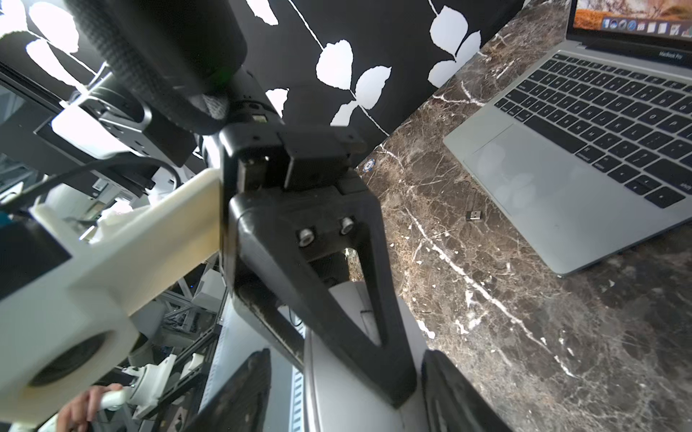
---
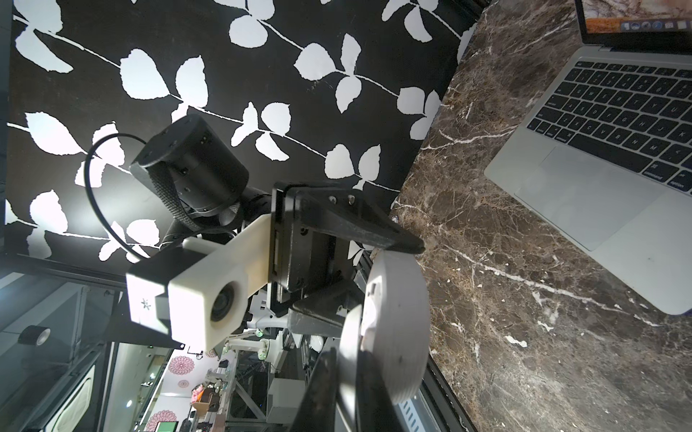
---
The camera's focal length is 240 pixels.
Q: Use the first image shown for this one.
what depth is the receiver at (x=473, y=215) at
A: roughly 340 mm
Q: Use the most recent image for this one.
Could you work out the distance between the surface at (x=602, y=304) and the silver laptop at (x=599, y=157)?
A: roughly 171 mm
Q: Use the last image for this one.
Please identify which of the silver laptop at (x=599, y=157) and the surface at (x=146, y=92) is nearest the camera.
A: the silver laptop at (x=599, y=157)
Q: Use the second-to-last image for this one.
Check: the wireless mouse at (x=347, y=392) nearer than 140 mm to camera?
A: yep
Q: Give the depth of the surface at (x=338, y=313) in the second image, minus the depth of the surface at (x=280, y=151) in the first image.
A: 107 mm
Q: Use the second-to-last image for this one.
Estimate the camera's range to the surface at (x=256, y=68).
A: roughly 561 mm
